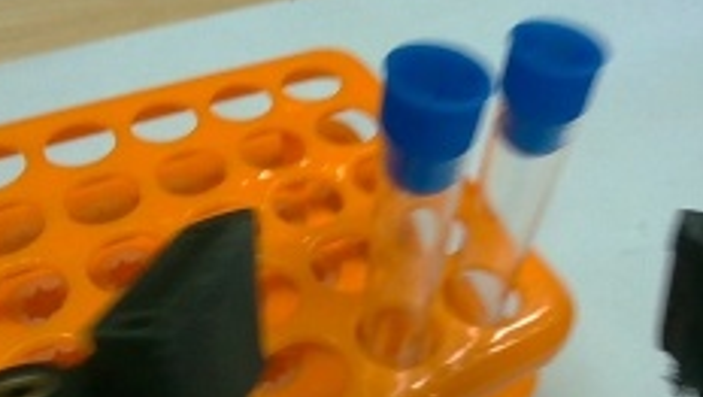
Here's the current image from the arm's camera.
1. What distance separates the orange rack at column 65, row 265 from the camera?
In this image, the depth of the orange rack at column 65, row 265 is roughly 0.152 meters.
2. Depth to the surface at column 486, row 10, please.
The surface at column 486, row 10 sits 0.337 meters from the camera.
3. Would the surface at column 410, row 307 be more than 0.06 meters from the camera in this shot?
Yes
